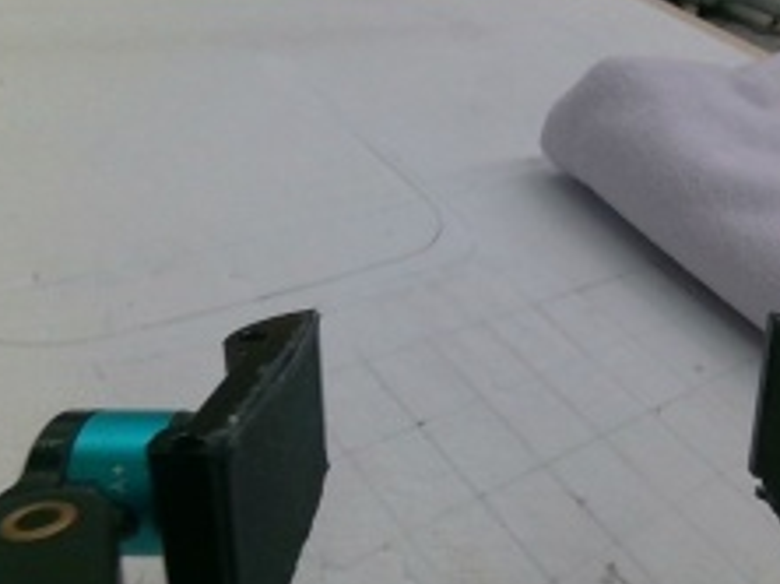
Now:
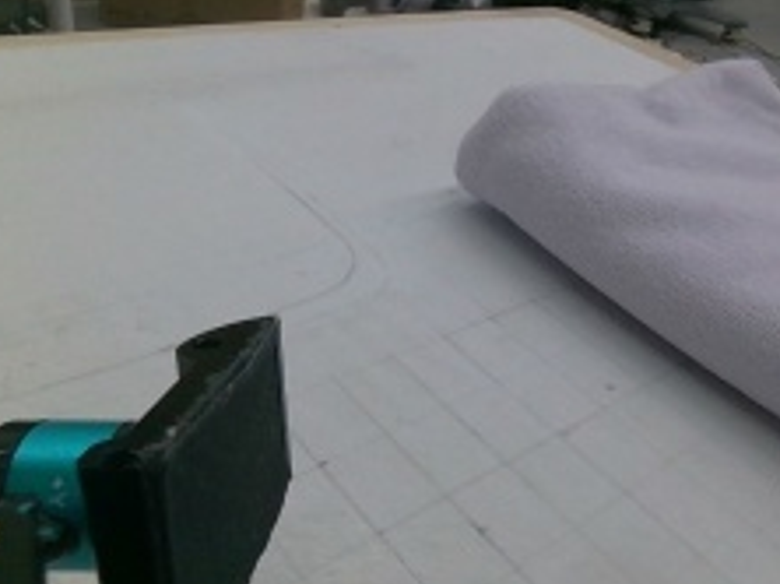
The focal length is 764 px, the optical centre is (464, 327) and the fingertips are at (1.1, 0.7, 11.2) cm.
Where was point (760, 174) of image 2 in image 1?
out of view
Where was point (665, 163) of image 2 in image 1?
[761, 146]
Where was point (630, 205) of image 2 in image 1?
[729, 186]
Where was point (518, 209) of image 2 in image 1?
[606, 183]
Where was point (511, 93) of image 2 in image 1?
[606, 63]
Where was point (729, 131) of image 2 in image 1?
out of view
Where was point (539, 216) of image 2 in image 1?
[629, 191]
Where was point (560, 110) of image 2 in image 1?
[656, 85]
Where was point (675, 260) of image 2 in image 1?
[773, 244]
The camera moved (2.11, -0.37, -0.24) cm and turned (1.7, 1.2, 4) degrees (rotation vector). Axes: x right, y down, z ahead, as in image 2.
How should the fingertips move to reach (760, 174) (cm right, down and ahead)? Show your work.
Match in image 1: out of view, so can't triangulate
Estimated depth ≈ 29.1 cm
Right of the camera = (x − centre x) × depth ÷ focal length = (760 − 464) × 29.1 ÷ 764 = 11.3 cm
Down from the camera = (y − centre y) × depth ÷ focal length = (174 − 327) × 29.1 ÷ 764 = -5.8 cm
From the fingertips = (right, down, depth) − fingertips = (11.3, -5.8, 29.1) − (1.1, 0.7, 11.2) = (10.2, -6.5, 17.9) cm
Is that point where the fingertips would close? no
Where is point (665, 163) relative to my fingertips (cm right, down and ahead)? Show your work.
Match in image 1: (761, 146)
Lens distortion: small
Corrected for the turn = (761, 146) rotated by (-1.7, -1.2, -4) degrees = (728, 152)
Shift in x = 728 − 665 = 63 px
Pixels from centre = 728 − 464 = 264 px
Depth = (focal length × move right − pixels from centre × move ahead) ÷ shift = (764 × 2.11 − 264 × (-0.24)) ÷ 63 = (1612.04 − (-63.36)) ÷ 63 = 1675.4 ÷ 63 = 26.6 cm
Right of the camera = (x − centre x) × depth ÷ focal length = (665 − 464) × 26.6 ÷ 764 = 7.0 cm
Down from the camera = (y − centre y) × depth ÷ focal length = (163 − 327) × 26.6 ÷ 764 = -5.7 cm
From the fingertips = (right, down, depth) − fingertips = (7.0, -5.7, 26.6) − (1.1, 0.7, 11.2) = (5.9, -6.4, 15.4) cm
Is that point where the fingertips would close? no
